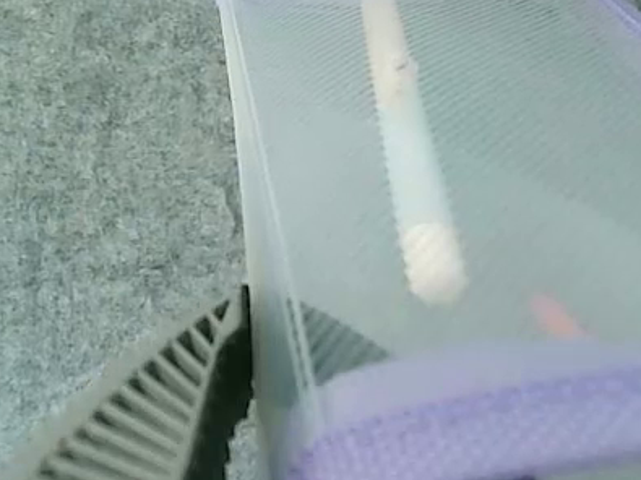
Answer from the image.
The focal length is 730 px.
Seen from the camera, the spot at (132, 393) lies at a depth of 3.2 inches.
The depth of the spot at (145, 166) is 10.1 inches.
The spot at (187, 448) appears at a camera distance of 2.9 inches.
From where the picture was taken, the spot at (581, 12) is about 8.4 inches away.
